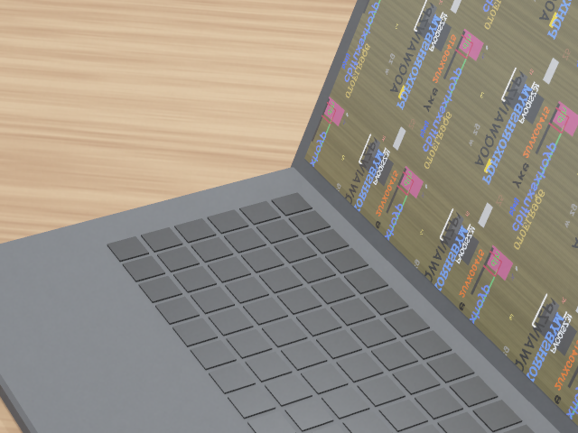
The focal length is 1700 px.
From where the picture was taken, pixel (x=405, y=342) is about 0.808 m away.
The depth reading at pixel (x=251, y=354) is 0.794 m.
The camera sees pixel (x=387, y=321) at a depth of 0.819 m.
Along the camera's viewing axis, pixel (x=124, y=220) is 0.882 m out.
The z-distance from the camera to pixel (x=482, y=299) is 0.804 m.
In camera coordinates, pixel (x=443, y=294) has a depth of 0.826 m.
